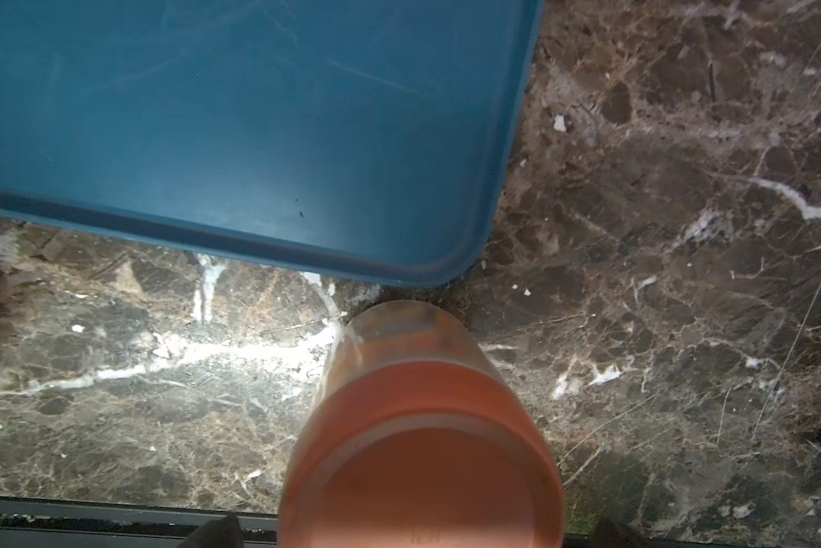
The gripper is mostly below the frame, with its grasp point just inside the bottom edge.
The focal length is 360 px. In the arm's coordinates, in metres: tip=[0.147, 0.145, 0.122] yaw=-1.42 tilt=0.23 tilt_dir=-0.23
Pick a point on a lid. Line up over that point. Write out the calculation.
Lid: pixel (291, 128)
Going straight down, the gripper lands at: (416, 533)
Offset right in the picture ≈ -0.048 m
Offset up in the picture ≈ 0.111 m
Picture right, in the arm's axes = (cos(yaw), sin(yaw)) = (cos(-1.42), sin(-1.42)) = (0.150, -0.989)
Picture up, in the arm's axes = (-sin(yaw), cos(yaw)) = (0.989, 0.150)
Move = offset right · picture right + offset up · picture up = -0.048 · (0.150, -0.989) + 0.111 · (0.989, 0.150) = (0.103, 0.064) m
Goal = tip + move = (0.147, 0.145) + (0.103, 0.064) = (0.250, 0.209) m
Length of the move = √(0.103² + 0.064²) = 0.121 m
Lined up before the move (within 0.02 m)? 0.121 ≥ 0.02, so no
